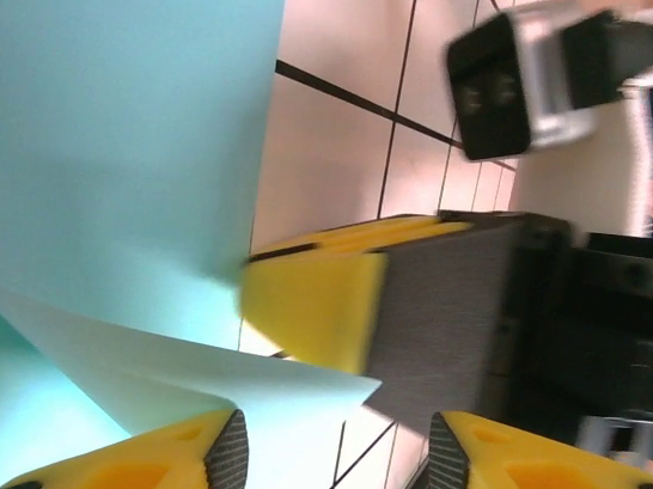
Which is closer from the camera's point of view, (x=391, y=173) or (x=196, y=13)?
(x=196, y=13)

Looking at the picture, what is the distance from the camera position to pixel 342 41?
17.3cm

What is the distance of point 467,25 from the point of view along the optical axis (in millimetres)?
291

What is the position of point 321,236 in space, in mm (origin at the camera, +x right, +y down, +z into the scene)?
(-2, -3, 159)

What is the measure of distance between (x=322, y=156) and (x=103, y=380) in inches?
4.32

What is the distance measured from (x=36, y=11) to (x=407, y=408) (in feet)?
0.364

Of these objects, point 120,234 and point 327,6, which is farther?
point 327,6

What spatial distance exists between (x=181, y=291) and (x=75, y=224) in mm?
37

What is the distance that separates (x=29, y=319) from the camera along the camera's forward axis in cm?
9.1

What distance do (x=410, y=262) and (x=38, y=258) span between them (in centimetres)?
7.8

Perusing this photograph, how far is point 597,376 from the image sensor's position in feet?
0.358

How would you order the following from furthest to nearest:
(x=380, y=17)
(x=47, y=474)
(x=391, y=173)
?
(x=391, y=173) → (x=380, y=17) → (x=47, y=474)

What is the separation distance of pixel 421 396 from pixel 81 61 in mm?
103

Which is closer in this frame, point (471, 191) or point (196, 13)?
point (196, 13)

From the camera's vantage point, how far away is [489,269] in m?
0.115

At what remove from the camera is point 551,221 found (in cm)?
12.2

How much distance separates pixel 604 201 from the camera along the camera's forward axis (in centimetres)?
13.7

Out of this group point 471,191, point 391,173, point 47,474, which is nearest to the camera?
point 47,474

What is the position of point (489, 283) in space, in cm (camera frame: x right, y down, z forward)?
(4.0, 1.0, 11.5)

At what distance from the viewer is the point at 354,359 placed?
10.8cm

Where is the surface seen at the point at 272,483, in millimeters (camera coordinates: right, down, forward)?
(-23, 99, 192)

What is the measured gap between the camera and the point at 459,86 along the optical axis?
160mm
